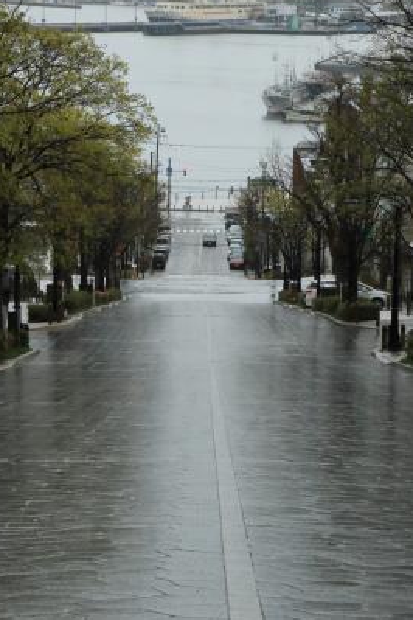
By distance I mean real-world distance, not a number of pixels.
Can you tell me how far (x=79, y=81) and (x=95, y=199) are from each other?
23.0 ft

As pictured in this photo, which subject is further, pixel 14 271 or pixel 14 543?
pixel 14 271

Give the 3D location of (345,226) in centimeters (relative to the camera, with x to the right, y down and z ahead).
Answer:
(611, -368, 6913)

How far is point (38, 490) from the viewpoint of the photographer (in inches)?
539

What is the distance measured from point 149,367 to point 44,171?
16.8m

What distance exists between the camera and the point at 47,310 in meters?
67.6

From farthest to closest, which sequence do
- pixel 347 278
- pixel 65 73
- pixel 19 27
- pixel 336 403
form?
pixel 347 278, pixel 65 73, pixel 19 27, pixel 336 403

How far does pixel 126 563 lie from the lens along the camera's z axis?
9.88 meters

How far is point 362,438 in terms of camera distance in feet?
63.8

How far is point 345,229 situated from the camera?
227 feet

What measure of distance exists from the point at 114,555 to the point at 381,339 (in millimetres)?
40930

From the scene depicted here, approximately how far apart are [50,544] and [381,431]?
1057cm

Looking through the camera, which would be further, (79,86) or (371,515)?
(79,86)

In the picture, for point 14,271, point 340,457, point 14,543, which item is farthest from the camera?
point 14,271

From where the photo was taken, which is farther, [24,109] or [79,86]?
[79,86]

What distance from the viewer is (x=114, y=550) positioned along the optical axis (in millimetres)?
10377

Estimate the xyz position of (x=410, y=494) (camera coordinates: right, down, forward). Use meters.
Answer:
(1.81, 1.64, 13.84)

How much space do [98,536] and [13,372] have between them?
25953 millimetres

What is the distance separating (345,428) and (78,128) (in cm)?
3191

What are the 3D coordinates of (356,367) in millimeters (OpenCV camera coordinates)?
(3755, 1440, 39255)

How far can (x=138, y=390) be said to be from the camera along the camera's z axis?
94.0ft

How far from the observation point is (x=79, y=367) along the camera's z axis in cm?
3795

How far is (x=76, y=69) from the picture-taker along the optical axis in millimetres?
47581
